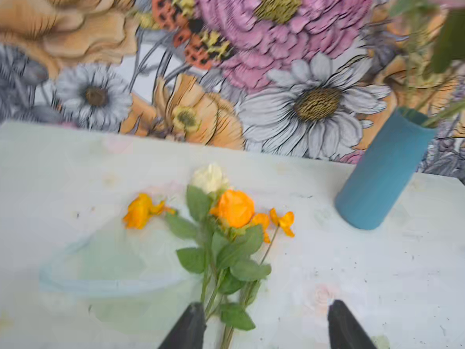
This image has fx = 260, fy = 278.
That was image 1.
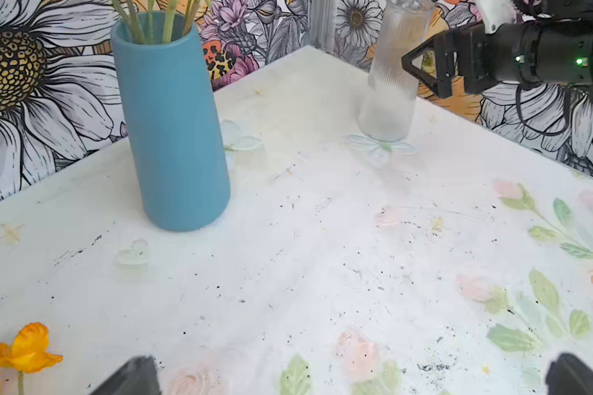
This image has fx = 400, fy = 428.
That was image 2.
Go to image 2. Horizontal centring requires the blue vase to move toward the right.
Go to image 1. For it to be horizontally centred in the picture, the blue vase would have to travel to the left.
